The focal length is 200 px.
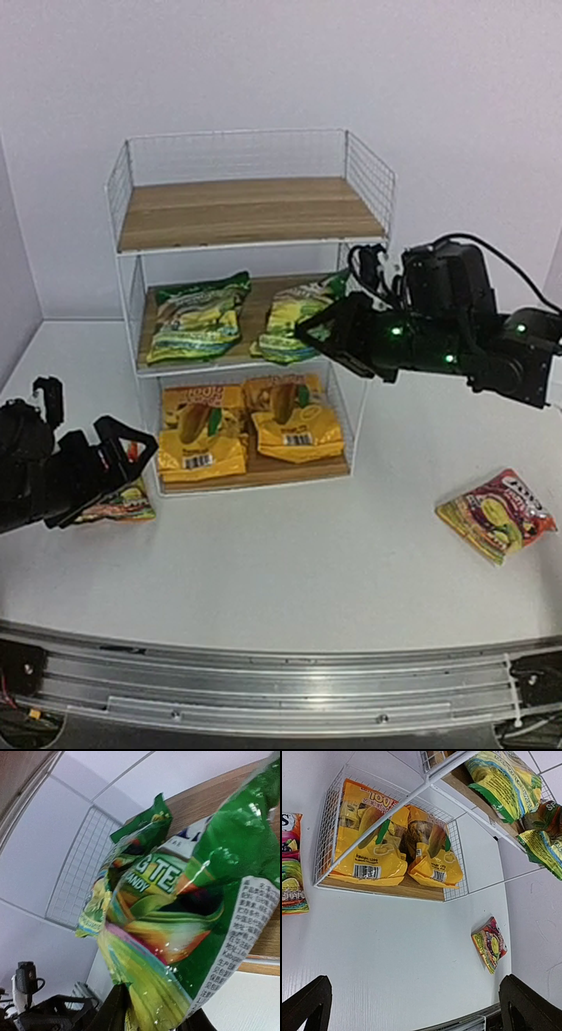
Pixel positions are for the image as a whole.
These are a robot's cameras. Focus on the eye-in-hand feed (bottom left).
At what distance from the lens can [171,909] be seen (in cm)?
7.6

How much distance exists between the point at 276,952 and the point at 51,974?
2.356ft

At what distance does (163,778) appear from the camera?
1.937 feet

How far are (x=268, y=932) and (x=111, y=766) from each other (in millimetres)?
719

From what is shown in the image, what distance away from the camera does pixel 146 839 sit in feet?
0.580

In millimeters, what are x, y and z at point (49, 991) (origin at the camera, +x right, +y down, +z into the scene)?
(-336, 366, 621)

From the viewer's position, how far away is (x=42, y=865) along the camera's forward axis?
0.825 feet

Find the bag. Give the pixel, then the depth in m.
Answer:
(194, 914), 0.070 m

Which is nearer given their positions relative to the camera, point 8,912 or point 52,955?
point 8,912

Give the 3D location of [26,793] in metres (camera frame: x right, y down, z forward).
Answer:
(-0.153, -0.129, 0.216)

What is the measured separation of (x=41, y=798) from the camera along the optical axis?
24.7 cm

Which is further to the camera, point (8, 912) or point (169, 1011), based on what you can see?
point (8, 912)

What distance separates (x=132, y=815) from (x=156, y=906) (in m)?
0.780

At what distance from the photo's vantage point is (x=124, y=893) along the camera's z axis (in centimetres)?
9.8

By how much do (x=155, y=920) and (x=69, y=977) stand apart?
0.722 metres

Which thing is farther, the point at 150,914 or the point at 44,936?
the point at 44,936

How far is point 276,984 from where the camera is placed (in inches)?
10.14

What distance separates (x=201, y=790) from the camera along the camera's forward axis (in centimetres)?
21.8
